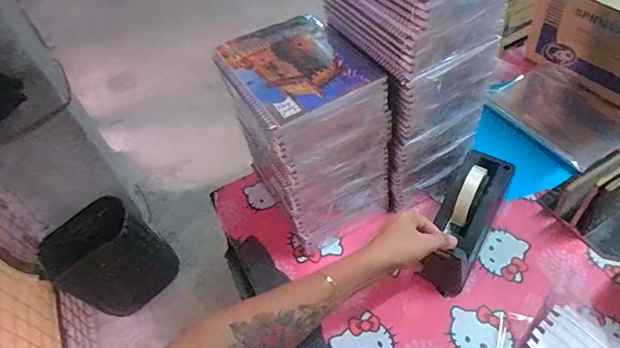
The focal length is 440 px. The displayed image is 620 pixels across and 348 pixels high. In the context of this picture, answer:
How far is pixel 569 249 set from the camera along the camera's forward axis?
65.2 cm

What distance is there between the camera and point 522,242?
2.208ft

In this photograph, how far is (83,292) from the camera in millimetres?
1552

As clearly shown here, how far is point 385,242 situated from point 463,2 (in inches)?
11.53

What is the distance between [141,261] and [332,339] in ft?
3.822

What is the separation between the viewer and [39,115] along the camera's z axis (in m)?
1.293

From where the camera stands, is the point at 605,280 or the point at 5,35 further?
the point at 5,35

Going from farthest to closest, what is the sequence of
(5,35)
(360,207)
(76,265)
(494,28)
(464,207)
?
1. (76,265)
2. (5,35)
3. (360,207)
4. (464,207)
5. (494,28)

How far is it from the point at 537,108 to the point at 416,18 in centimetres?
66.5

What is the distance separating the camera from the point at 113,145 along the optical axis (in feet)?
7.704

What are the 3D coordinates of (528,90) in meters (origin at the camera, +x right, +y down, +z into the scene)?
(0.509, -0.193, 0.973)

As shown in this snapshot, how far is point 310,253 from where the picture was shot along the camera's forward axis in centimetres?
70.1

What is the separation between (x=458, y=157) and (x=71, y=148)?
1268 millimetres

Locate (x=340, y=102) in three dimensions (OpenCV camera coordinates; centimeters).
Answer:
(3.6, -8.4, 50.9)

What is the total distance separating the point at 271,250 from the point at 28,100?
0.918 m

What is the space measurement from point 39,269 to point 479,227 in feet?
4.418

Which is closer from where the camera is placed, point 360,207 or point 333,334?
point 333,334

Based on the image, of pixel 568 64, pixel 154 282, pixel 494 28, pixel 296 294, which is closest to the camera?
pixel 296 294

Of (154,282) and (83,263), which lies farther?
(154,282)

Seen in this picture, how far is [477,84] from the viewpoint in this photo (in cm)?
59.2

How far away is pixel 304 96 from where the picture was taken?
515 mm

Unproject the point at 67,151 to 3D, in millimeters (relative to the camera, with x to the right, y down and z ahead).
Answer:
(-769, -76, 1465)

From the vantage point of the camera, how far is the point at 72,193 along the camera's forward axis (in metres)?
1.576
